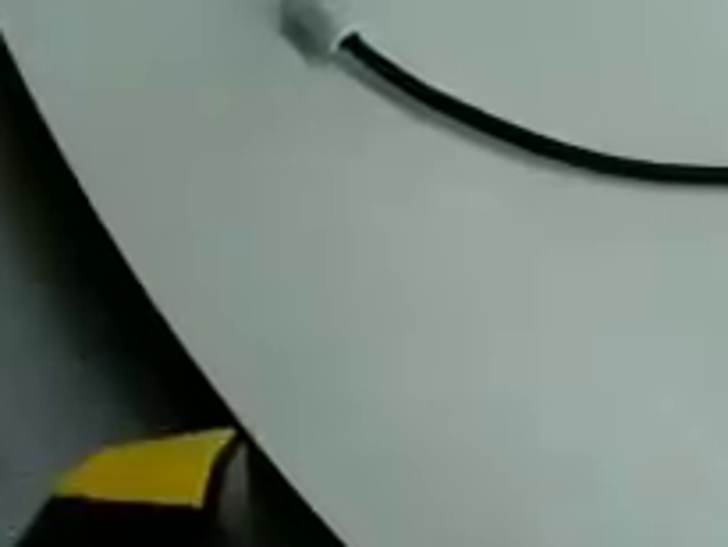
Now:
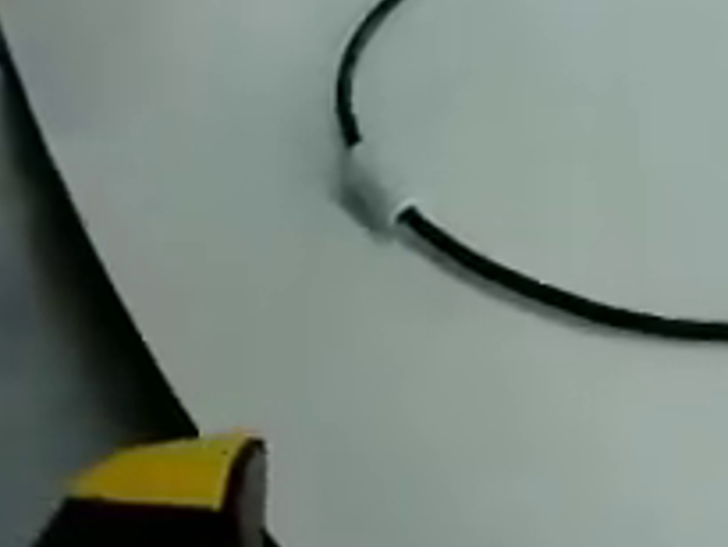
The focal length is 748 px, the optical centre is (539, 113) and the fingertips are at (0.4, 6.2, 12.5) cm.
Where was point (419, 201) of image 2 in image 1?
[361, 27]
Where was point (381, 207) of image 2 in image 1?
[323, 34]
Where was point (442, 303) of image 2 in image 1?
[379, 126]
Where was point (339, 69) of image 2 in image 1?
out of view
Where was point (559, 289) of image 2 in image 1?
[502, 120]
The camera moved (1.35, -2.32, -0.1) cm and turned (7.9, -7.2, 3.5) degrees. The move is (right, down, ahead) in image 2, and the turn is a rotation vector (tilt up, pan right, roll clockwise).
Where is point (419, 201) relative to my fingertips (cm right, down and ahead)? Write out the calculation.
Same point in image 1: (361, 27)
Lens distortion: small
Without the rotation = (361, 27) rotated by (-7.9, 7.2, -3.5) degrees = (457, 139)
Disparity in y = 139 - 201 = -62 px
Pixels from centre = 139 - 113 = 26 px
Depth = (focal length * move down - pixels from centre * move ahead) / disparity = (748 * (-2.32) - 26 * (-0.1)) / (-62) = (-1735.36 - (-2.6)) / (-62) = -1732.76 / (-62) = 27.9 cm
Right of the camera = (x - centre x) * depth / focal length = (419 - 539) * 27.9 / 748 = -4.5 cm
Down from the camera = (y - centre y) * depth / focal length = (201 - 113) * 27.9 / 748 = 3.3 cm
Offset = (right, down, depth) - fingertips = (-4.5, 3.3, 27.9) - (0.4, 6.2, 12.5) = (-4.9, -2.9, 15.4) cm
If I closed now, would that point be between the fingertips? no
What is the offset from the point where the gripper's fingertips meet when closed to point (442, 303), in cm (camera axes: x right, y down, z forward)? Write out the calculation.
Same point in image 1: (379, 126)
Lens distortion: too large to triangulate
Depth ~ 25.0 cm
Right of the camera ~ -3.4 cm
Down from the camera ~ 6.5 cm
Offset = (right, down, depth) - fingertips = (-3.4, 6.5, 25.0) - (0.4, 6.2, 12.5) = (-3.8, 0.3, 12.5) cm
If I closed now, would that point be between the fingertips? no
